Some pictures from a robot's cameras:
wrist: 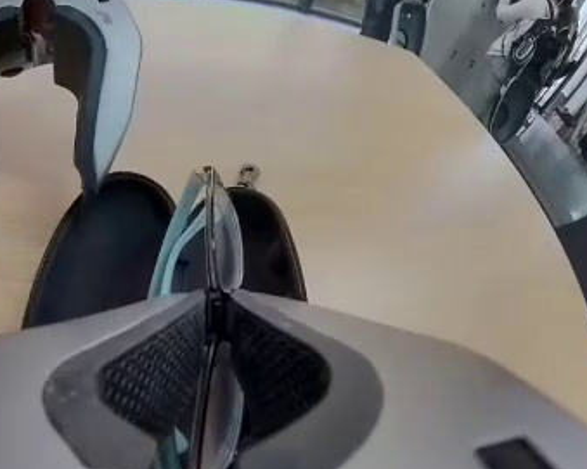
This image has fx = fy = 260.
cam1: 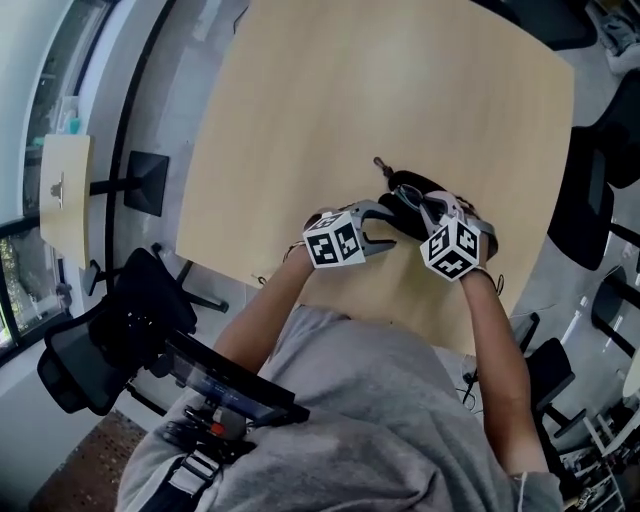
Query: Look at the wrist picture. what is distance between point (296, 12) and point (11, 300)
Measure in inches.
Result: 96.4
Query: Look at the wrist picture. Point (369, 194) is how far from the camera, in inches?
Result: 11.4
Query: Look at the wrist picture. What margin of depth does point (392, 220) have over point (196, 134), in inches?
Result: 1.9
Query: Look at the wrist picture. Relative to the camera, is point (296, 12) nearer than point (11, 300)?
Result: nope
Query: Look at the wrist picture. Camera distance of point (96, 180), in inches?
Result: 3.6
